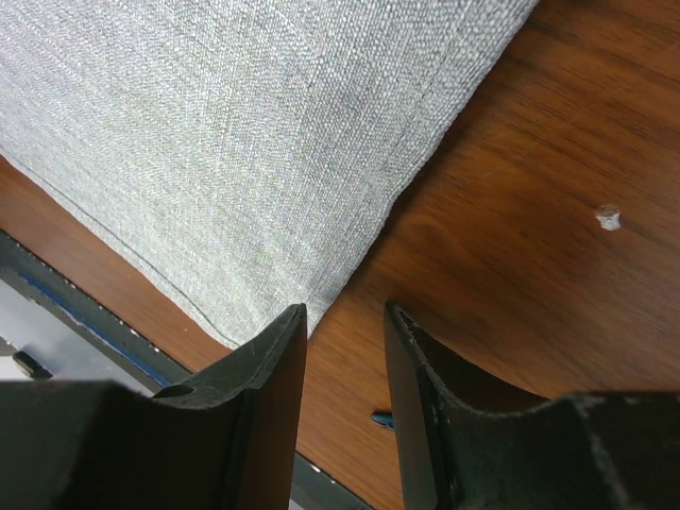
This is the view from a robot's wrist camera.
**Question:** Relative to the camera, is the cloth @ 214,139 nearer than the surface at 254,310? Write 1 for yes and 0 for no.
**Answer:** 1

**Question:** Give me the depth of the surface at 260,70.
**Answer:** The range from the camera to the surface at 260,70 is 11.3 cm.

**Question:** Where along the depth axis is the surface at 189,65, counting from the camera?
**Answer:** The estimated depth of the surface at 189,65 from the camera is 12.5 cm.

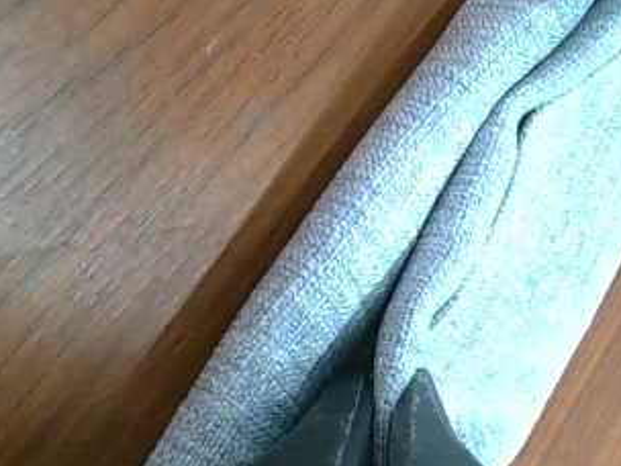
**Question:** Relative to the camera, is the surface at 221,148 nearer than the napkin @ 581,144? Write 1 for yes and 0 for no.
**Answer:** 1

**Question:** Give me the depth of the surface at 589,387.
**Answer:** The range from the camera to the surface at 589,387 is 23.6 cm.

**Question:** Where along the depth axis is the surface at 350,266, counting from the camera?
**Answer:** The estimated depth of the surface at 350,266 from the camera is 13.0 cm.

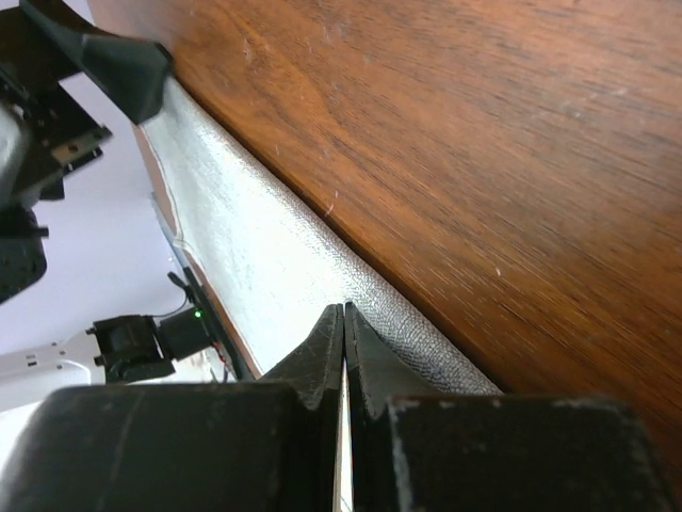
**Question:** Relative to the camera, is the surface at 361,318 nearer than the napkin @ 246,235? Write 1 for yes and 0 for no.
**Answer:** 1

**Question:** Give me the depth of the surface at 233,206.
**Answer:** The range from the camera to the surface at 233,206 is 23.8 cm.

**Question:** Where along the depth axis is the surface at 169,139, counting from the camera?
**Answer:** The estimated depth of the surface at 169,139 from the camera is 33.2 cm.

